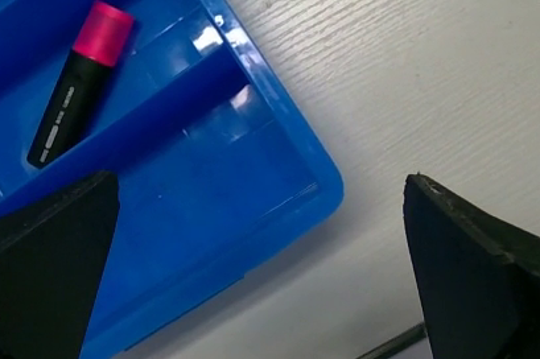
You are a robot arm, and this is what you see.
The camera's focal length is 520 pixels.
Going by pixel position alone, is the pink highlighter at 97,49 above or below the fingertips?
Above

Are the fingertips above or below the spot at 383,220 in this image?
Above

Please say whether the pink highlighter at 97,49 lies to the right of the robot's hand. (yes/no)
No

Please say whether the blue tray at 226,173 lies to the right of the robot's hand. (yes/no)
No

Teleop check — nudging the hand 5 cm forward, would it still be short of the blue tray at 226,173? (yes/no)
Yes

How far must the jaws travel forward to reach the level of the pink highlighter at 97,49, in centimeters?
About 13.8 cm

